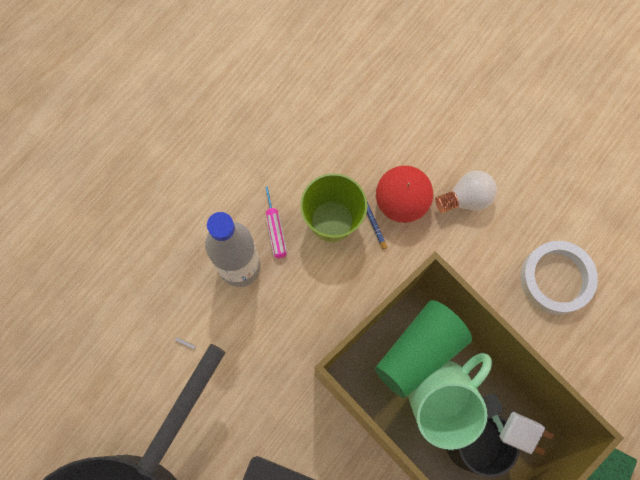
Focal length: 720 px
Prompt: How much distance separates the camera from the plug?
Response: Around 856 mm

Prompt: What is the true length of the cup seen at 423,348, not its size in pixels?
Response: Around 116 mm

Prompt: How wide should I open the fingers to get around the cup seen at 423,348?
Response: Around 58 mm

